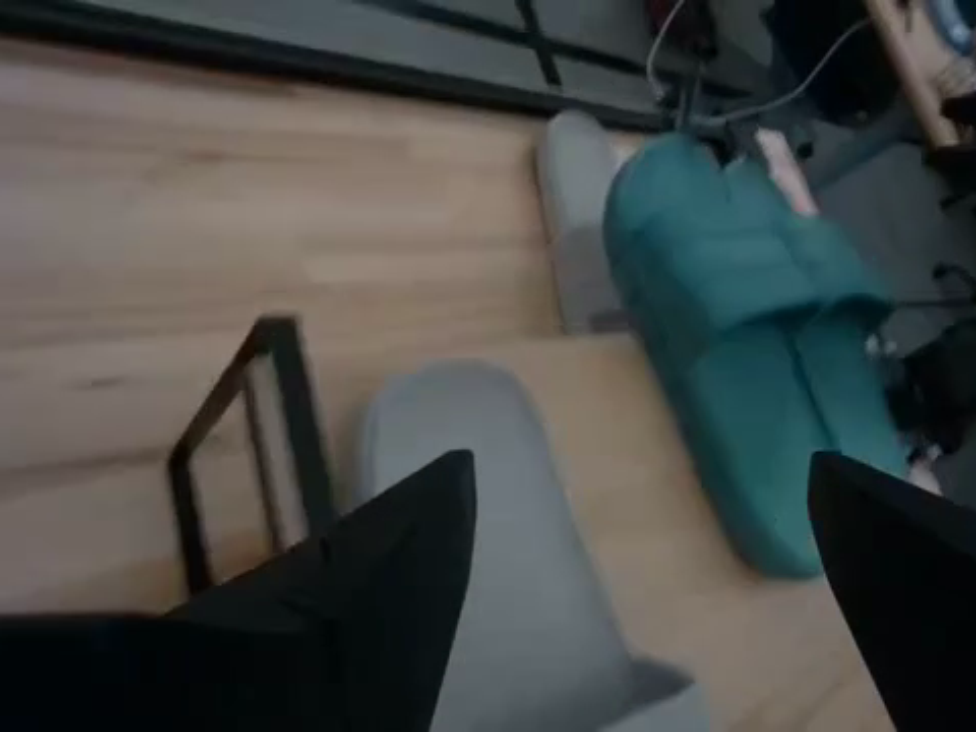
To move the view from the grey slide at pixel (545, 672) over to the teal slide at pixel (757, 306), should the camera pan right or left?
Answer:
right
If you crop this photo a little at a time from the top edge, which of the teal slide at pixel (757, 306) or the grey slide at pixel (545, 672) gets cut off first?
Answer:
the teal slide
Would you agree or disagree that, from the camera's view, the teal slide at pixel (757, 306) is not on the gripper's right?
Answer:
disagree
